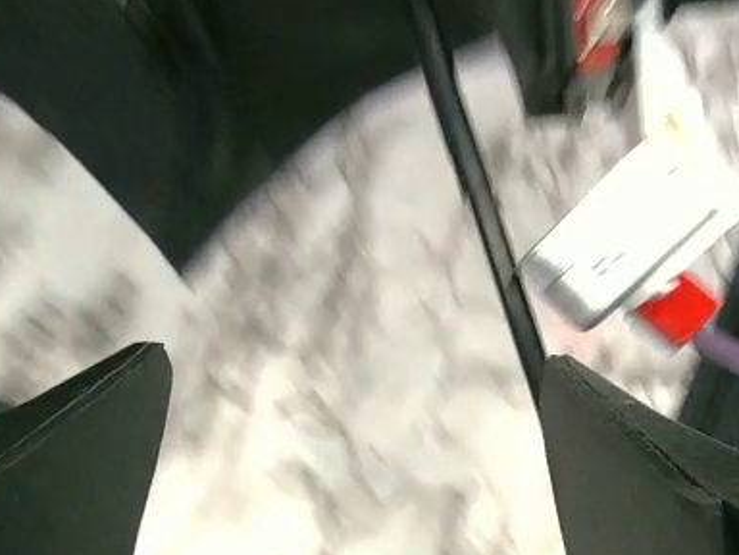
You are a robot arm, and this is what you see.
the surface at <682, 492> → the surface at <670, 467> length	0.8 cm
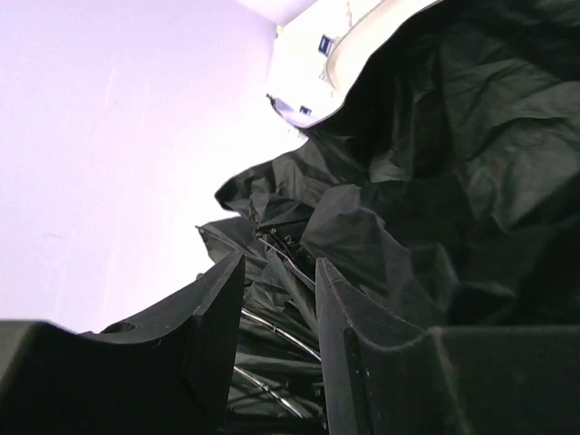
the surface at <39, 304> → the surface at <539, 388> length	63.0 cm
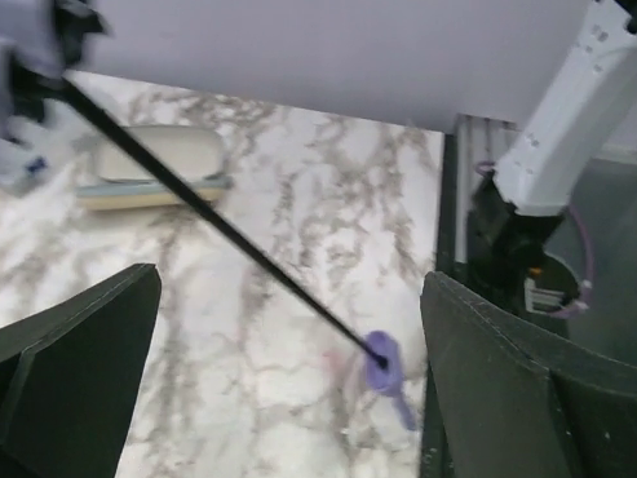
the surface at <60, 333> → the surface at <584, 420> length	8.6 cm
